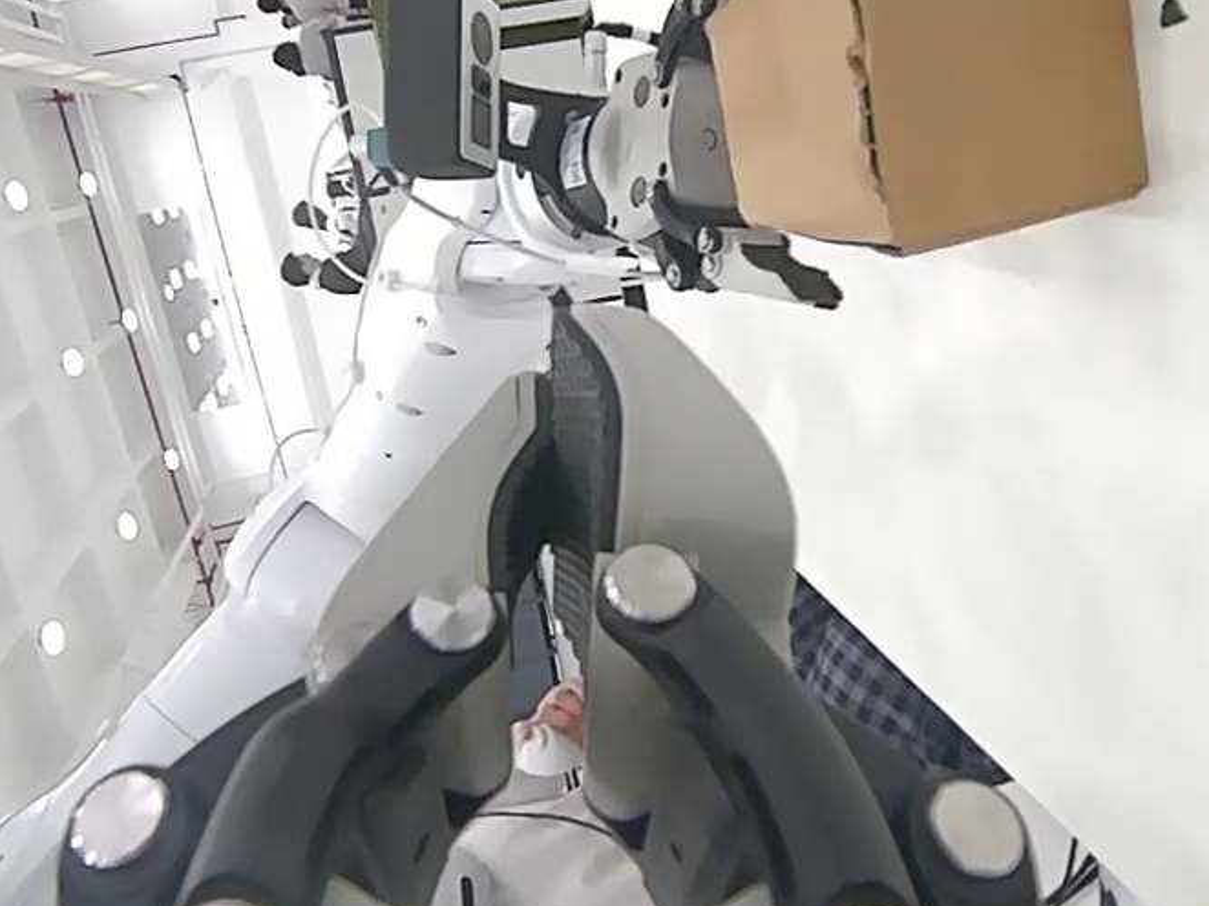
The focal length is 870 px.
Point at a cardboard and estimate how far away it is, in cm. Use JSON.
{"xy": [932, 81], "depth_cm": 21.8}
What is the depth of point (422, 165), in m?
0.30
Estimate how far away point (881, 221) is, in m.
0.22
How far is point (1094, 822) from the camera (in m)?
0.33
